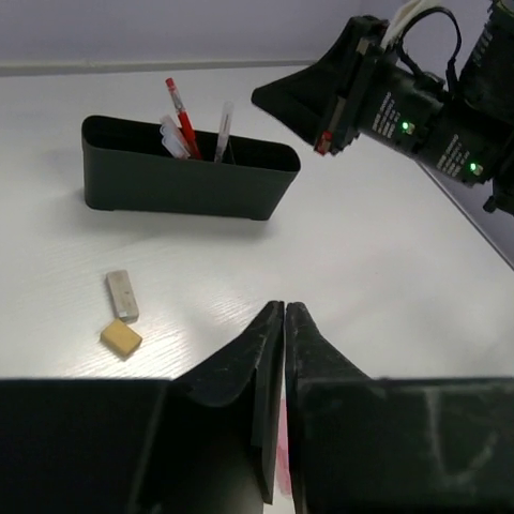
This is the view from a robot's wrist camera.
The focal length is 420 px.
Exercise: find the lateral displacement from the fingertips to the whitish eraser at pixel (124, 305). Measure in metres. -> Around 0.168 metres to the left.
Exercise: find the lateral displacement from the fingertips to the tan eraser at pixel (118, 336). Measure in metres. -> Around 0.166 metres to the left.
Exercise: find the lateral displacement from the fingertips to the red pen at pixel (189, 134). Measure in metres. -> Around 0.116 metres to the left.
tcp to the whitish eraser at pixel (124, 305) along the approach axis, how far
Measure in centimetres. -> Around 14.6 centimetres to go.
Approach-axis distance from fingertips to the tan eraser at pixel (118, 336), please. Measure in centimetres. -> 11.3 centimetres ahead.
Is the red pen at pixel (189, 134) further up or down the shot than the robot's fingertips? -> In the shot, the red pen at pixel (189, 134) appears further up.
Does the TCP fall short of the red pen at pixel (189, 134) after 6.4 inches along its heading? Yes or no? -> yes
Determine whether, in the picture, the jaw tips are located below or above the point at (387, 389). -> The jaw tips appear above the point at (387, 389) in the picture.
